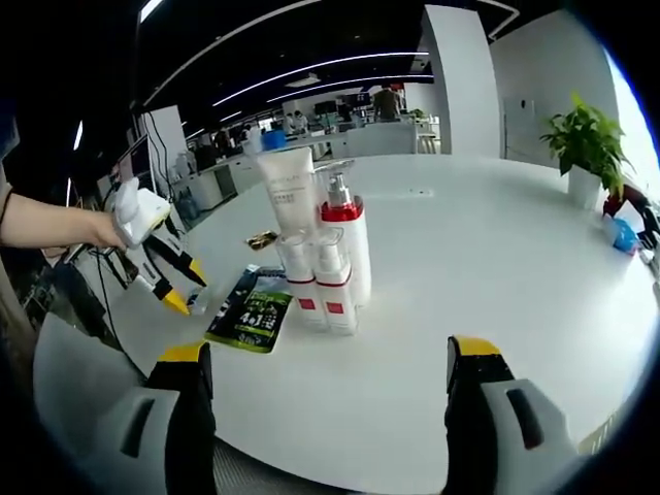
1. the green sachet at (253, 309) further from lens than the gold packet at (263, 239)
nope
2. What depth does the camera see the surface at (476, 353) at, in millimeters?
The depth is 69 mm.
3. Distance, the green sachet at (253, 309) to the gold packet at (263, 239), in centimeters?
That's roughly 20.9 cm.
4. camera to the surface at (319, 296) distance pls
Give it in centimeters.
19.9 cm, roughly.
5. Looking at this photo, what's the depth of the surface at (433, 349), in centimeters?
Roughly 18.4 cm from the viewpoint.
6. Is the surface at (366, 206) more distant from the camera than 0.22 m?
yep
